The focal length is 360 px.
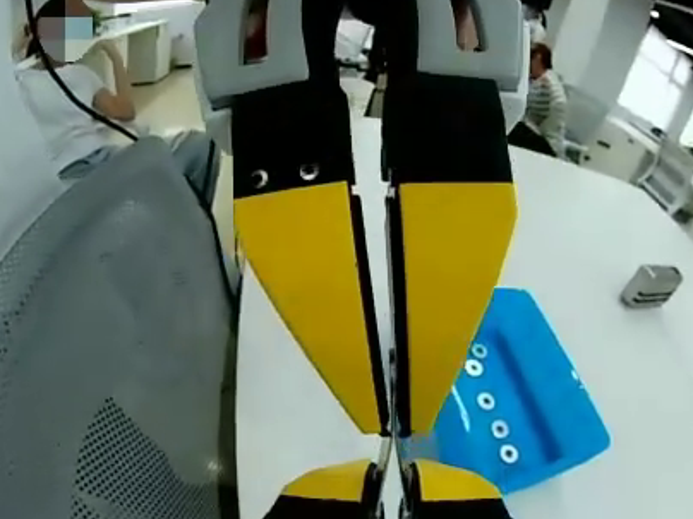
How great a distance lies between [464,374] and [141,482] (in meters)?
0.259

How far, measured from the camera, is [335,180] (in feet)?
0.218

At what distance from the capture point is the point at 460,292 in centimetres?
6.2

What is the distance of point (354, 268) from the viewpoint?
0.215 feet

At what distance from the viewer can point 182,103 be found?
268.4cm

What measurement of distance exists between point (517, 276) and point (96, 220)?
0.424m

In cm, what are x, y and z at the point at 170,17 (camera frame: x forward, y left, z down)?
(306.1, 205.2, -272.9)

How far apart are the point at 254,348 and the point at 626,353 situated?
0.416 m

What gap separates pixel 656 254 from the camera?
21.98 inches

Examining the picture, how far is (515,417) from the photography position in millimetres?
256

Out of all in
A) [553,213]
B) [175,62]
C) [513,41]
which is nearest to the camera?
[513,41]

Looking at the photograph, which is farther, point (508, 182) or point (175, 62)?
point (175, 62)

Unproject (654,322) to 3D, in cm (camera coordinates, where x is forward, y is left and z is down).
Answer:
(38.5, -44.9, 8.6)

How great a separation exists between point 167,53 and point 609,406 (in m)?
4.478

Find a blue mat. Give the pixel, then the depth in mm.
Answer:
(565, 422), 230 mm

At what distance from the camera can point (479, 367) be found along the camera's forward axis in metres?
0.290

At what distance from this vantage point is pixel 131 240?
8.45 inches

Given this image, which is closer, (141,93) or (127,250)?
(127,250)
